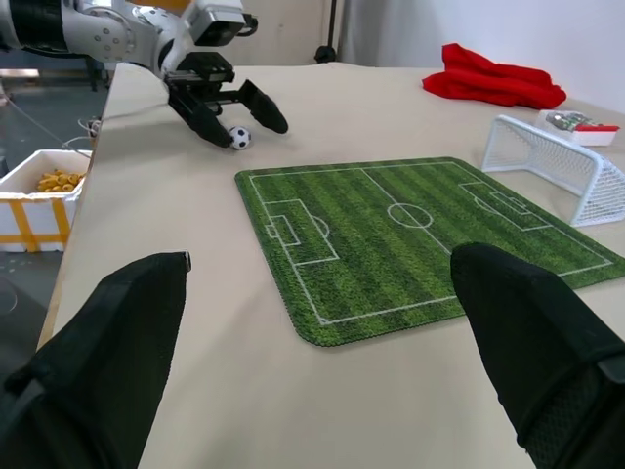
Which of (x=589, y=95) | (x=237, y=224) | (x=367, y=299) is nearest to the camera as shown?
(x=367, y=299)

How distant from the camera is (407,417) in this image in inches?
6.11

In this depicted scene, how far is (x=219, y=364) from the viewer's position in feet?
0.562

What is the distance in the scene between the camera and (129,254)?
234mm

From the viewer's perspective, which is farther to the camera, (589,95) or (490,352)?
(589,95)

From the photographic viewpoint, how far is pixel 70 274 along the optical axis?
0.215 m

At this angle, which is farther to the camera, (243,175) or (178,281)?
(243,175)

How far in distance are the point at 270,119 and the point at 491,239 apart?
25.6 centimetres

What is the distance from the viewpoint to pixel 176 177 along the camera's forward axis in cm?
32.6

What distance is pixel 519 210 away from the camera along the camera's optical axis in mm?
315

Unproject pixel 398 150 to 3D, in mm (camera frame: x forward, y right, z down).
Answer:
(415, 99, -89)

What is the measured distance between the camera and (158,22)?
363 mm

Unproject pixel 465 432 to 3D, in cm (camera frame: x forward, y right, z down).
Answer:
(15.1, 6.3, 7.9)

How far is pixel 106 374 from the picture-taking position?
6.1 centimetres

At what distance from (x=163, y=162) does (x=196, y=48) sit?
0.115 meters

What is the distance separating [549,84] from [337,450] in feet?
2.348

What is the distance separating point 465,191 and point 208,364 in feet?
0.878

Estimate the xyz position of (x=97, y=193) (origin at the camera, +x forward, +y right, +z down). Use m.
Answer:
(0.292, -0.161, -0.030)

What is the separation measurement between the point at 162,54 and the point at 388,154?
24.4 centimetres

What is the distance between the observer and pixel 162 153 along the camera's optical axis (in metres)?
0.365

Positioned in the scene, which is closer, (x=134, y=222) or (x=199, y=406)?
(x=199, y=406)

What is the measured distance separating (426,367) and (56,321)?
0.587ft

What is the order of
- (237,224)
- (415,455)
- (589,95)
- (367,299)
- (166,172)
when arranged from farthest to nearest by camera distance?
(589,95) > (166,172) > (237,224) > (367,299) > (415,455)
